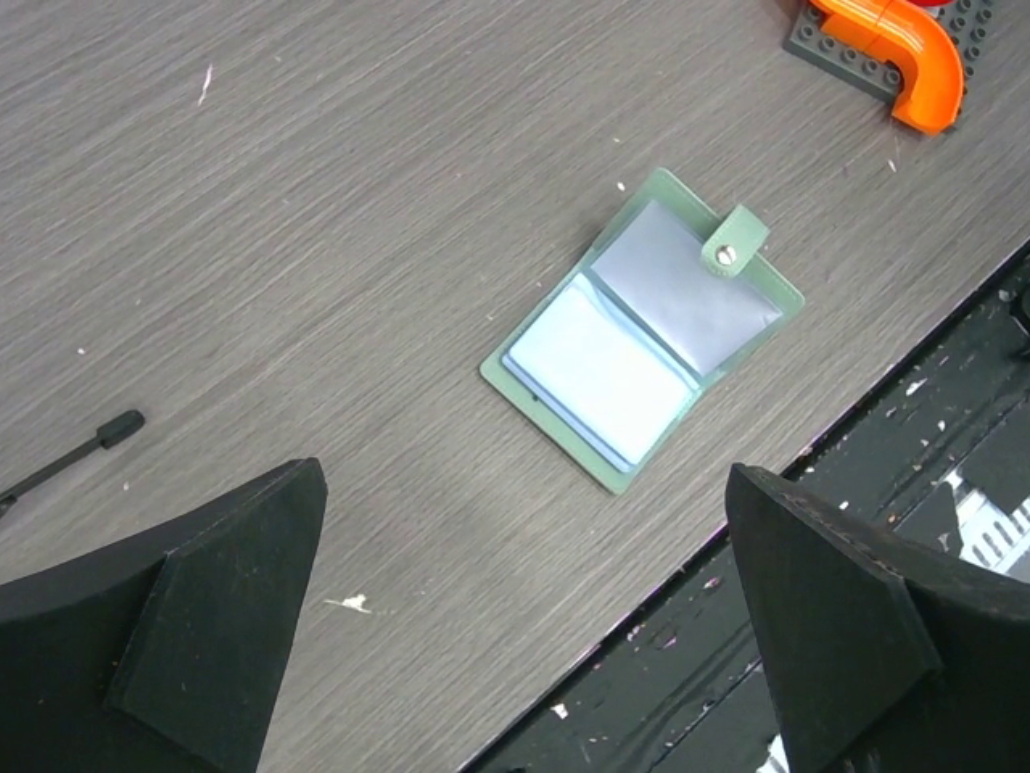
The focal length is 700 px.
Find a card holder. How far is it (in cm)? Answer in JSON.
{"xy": [670, 301], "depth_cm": 38.0}
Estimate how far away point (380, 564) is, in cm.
35.9
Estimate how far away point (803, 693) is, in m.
0.107
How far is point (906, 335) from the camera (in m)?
0.432
